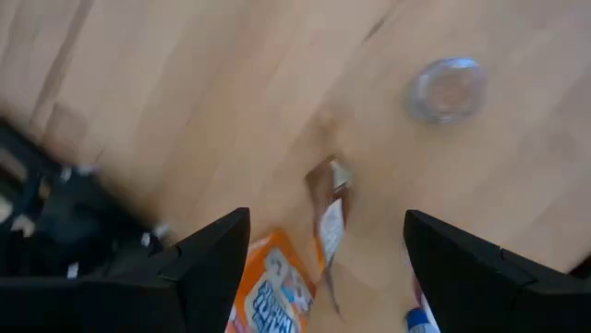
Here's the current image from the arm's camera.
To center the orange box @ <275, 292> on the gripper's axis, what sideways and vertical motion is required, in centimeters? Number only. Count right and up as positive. [-2.7, -10.6]
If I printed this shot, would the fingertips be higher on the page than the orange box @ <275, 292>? yes
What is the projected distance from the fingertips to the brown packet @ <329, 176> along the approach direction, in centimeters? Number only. 8.6
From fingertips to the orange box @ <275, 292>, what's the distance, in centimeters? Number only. 13.5
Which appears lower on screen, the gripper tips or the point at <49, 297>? the point at <49, 297>
